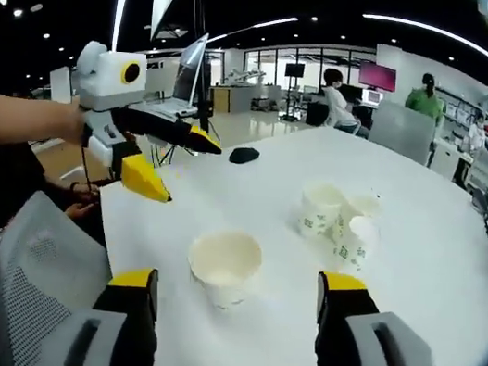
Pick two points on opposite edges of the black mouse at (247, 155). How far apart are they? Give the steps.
Physical span ≈ 9.1 cm
Edges: (230, 155), (258, 155)
Span in the image = 258 - 230 = 28 px
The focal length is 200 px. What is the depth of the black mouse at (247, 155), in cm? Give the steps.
Distance = focal length * physical span / span in the image = 200 * 9.1 / 28 = 65.0 cm
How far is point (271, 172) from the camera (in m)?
0.542
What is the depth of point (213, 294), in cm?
16.9
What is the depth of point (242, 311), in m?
0.211
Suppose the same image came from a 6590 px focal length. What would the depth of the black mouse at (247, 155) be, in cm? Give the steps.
Distance = focal length * physical span / span in the image = 6590 * 9.1 / 28 = 2141.8 cm
